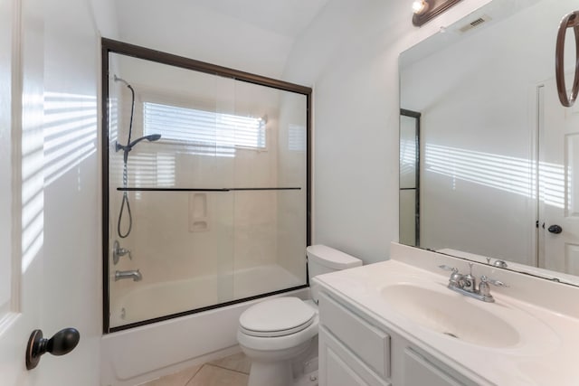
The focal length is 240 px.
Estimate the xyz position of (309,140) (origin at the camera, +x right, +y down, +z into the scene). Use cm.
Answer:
(19, -48, 218)

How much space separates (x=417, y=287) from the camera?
1015 millimetres

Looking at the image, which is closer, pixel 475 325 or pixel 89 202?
pixel 475 325

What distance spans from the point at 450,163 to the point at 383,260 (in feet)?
2.19

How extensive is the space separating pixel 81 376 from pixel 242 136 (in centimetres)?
192

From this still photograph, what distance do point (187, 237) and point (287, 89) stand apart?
5.36 ft

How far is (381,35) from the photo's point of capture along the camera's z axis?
1453mm

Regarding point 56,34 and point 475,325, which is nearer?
point 56,34

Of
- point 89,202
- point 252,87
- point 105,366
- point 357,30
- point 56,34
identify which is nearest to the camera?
point 56,34

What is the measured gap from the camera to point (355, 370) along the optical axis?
33.8 inches

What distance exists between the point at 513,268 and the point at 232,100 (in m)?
2.15

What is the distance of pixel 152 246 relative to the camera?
2.06m

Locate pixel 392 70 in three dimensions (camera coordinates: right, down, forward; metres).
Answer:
(0.60, -0.71, 1.39)

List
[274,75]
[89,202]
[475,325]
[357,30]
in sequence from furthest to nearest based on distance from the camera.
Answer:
[274,75]
[357,30]
[89,202]
[475,325]

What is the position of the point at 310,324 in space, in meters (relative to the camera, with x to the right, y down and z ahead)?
(0.12, 0.77, 1.39)

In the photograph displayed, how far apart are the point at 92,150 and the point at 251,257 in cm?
152

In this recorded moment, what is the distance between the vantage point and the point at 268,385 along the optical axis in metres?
1.31

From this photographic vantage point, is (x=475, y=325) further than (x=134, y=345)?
No

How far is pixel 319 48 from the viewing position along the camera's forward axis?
2.06 meters

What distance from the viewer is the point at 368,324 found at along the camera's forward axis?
0.80 m

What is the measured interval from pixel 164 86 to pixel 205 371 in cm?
215

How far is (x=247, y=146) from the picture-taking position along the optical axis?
2369 mm

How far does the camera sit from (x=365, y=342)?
0.80 m
